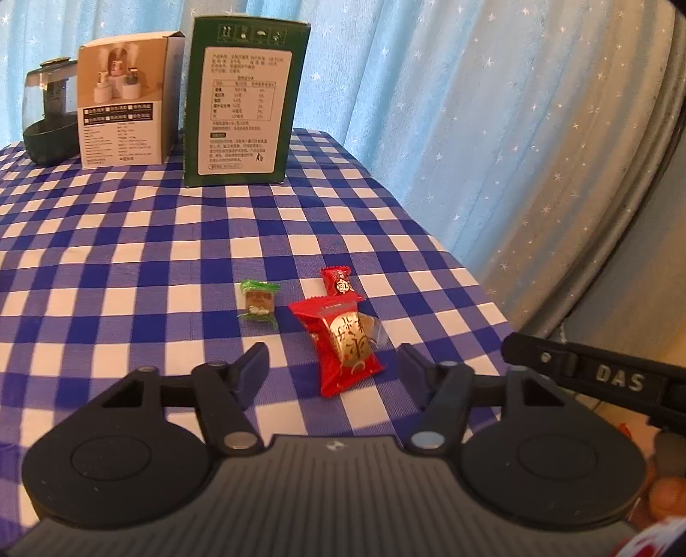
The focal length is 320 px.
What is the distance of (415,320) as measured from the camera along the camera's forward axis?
0.883ft

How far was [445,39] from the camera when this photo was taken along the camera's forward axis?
1.688 feet

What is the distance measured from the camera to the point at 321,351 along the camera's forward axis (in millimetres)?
207

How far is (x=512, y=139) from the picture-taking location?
0.67 meters

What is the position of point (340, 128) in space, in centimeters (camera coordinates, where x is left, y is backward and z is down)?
(-1.3, -65.1, -31.0)

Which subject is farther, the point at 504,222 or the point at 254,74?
the point at 504,222

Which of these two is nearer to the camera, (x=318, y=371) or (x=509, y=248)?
(x=318, y=371)

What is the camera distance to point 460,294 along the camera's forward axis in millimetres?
310

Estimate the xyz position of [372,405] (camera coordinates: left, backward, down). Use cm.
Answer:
(-2.5, -20.0, 9.0)

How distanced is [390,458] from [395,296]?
0.24m

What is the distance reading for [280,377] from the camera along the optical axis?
202mm

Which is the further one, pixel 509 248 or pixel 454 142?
pixel 509 248

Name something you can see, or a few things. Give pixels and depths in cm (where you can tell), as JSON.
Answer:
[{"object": "red packet", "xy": [346, 343], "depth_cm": 20.0}, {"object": "green box", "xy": [240, 99], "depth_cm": 30.2}, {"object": "dark jar", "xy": [47, 116]}, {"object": "white box", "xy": [124, 99], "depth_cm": 30.5}, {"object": "blue checked tablecloth", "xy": [129, 266], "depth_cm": 23.5}]

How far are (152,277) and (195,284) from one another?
0.128ft

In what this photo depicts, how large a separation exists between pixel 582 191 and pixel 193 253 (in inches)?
40.88

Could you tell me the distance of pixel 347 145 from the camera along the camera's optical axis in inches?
27.91

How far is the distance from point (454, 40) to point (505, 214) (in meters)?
0.56

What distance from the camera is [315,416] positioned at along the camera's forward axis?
186mm
